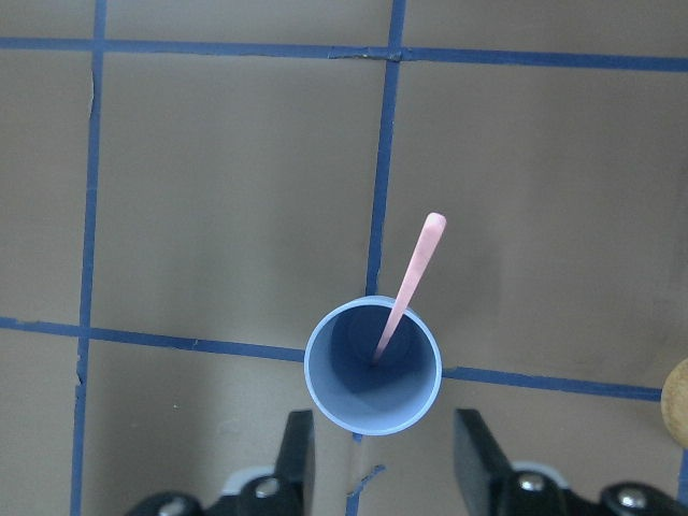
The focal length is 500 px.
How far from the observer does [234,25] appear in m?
0.394

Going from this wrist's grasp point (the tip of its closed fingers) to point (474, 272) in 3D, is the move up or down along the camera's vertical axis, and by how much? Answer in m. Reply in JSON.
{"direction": "up", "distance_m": 0.047}

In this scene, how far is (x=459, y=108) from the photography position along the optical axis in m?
0.374

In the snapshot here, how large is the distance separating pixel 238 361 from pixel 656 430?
1.055ft

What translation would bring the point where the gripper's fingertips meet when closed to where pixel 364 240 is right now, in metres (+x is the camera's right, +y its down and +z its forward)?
(0.003, -0.072, 0.228)

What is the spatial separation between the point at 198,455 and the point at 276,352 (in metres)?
0.112

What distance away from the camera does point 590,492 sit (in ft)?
1.227

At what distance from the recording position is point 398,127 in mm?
381

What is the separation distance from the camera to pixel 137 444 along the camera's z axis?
16.66 inches

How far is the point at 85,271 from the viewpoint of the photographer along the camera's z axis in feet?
1.385

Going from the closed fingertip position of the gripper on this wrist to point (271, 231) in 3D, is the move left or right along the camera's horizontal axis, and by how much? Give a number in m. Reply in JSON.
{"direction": "left", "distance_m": 0.071}

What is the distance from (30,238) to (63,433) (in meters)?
0.172

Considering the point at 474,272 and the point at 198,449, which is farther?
the point at 198,449

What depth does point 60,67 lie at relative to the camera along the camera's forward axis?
0.416m

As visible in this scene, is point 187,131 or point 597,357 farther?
point 187,131

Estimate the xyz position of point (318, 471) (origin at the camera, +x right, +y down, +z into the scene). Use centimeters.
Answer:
(-2.2, 17.2, 40.3)

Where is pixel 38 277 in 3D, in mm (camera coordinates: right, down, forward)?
(-265, 17, 428)

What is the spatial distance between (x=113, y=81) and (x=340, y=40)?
0.623ft

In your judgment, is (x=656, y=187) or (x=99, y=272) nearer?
(x=656, y=187)

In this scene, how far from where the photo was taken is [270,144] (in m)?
0.395

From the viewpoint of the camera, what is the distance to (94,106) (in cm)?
41.4

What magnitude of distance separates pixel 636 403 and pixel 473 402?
118mm

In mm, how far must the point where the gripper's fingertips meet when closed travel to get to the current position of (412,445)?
251

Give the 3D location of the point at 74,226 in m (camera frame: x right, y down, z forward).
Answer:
(-0.229, -0.027, 0.421)

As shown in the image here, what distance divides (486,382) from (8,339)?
40.7cm
